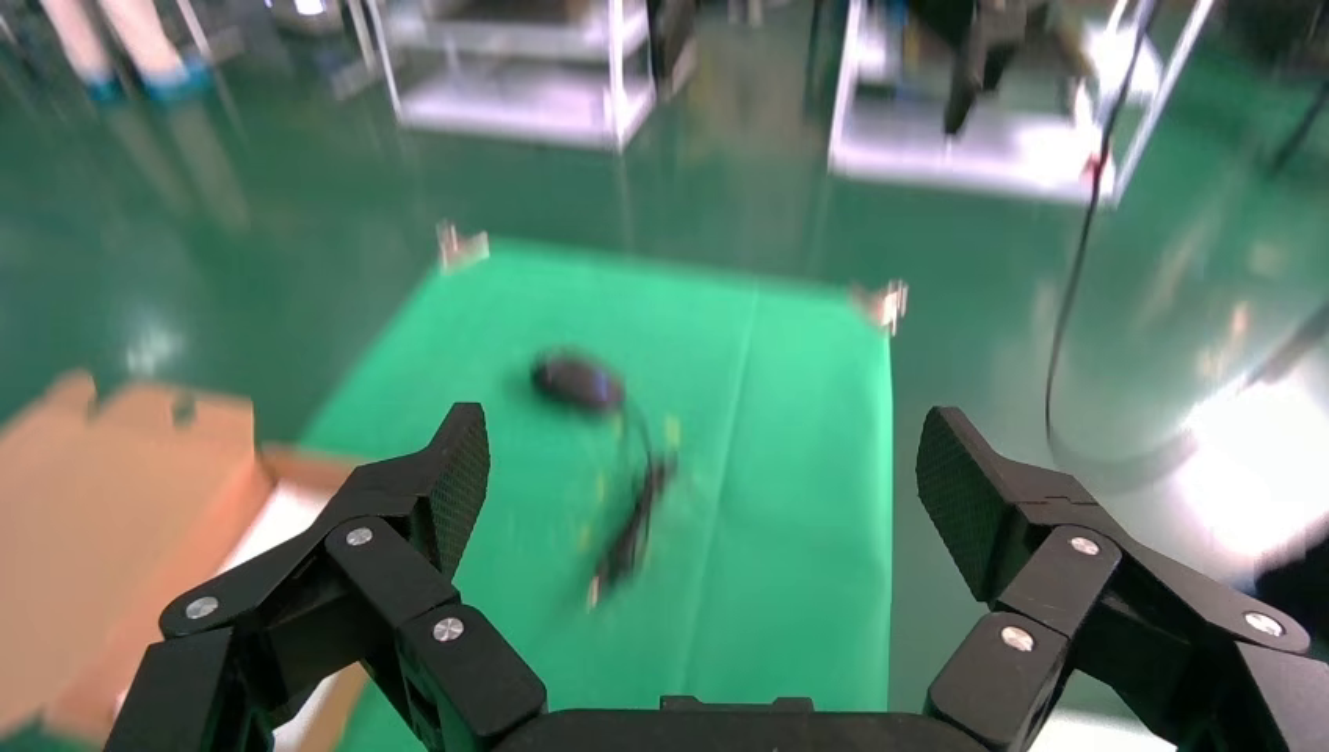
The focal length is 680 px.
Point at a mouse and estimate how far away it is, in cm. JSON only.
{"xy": [577, 381], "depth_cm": 68.9}
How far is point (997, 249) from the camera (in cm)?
228.9
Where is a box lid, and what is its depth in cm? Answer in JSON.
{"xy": [110, 488], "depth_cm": 60.8}
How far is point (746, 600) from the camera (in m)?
0.558
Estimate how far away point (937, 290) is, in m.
2.136
